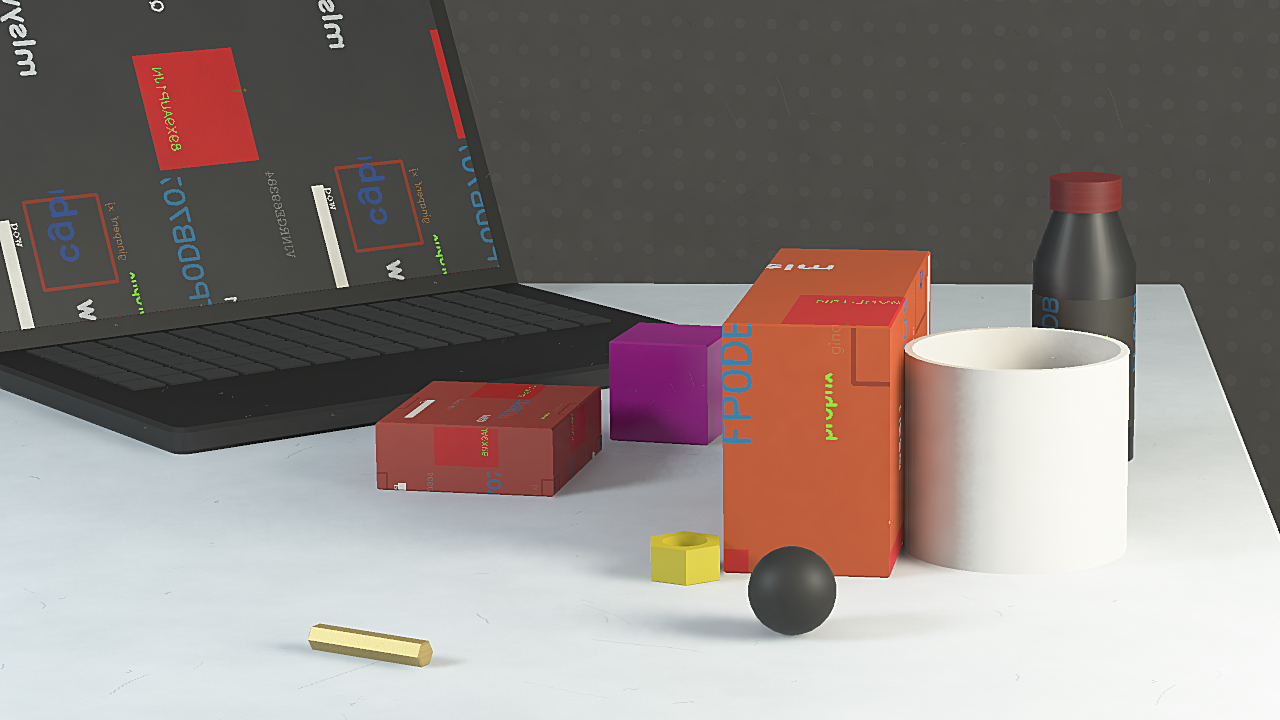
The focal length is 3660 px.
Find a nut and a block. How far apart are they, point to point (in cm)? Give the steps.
Nut: at (685, 558), depth: about 135.7 cm
Block: at (666, 384), depth: about 158.7 cm
Gap across the image: about 6.3 cm
Depth gap = 158.7 - 135.7 = 23.0 cm
Total distance = sqrt(gap across the image^2 + depth gap^2) = sqrt(6.3^2 + 23.0^2) = 23.8 cm
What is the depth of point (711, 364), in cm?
158.6
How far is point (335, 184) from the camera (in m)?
1.873
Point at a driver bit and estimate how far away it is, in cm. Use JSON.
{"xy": [370, 645], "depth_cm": 126.6}
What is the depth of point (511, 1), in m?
4.011
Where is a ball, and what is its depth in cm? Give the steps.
Location: (792, 590)
Edges: (748, 590), (836, 590)
Apparent size = 836 - 748 = 88 px
Real size: about 3.1 cm
Distance = focal length * real size / apparent size = 3660 * 3.1 / 88 = 128.9 cm
